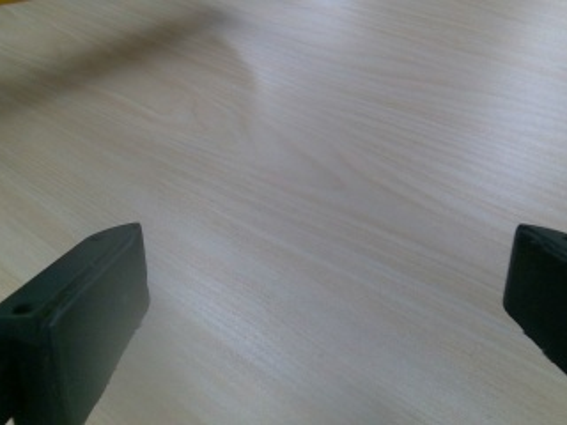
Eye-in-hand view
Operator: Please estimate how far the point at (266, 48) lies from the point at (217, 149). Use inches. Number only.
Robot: 4.4
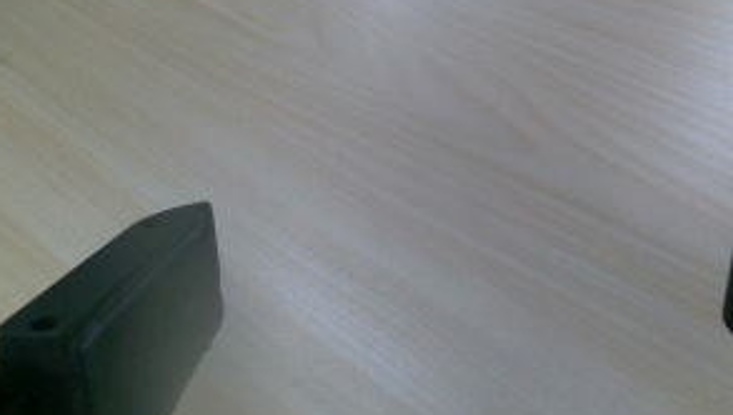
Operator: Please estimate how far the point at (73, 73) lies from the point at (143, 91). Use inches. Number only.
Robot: 1.3
